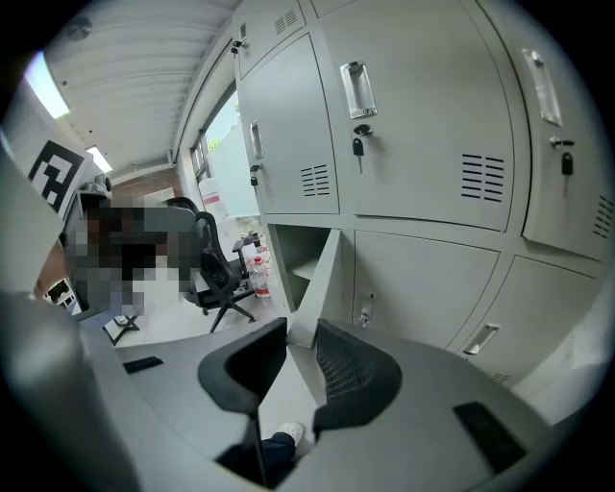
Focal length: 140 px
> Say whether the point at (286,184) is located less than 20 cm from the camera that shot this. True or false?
False
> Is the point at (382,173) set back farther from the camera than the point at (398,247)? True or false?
False
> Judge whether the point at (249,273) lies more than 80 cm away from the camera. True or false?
True
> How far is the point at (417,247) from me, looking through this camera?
Close to 20.8 cm.
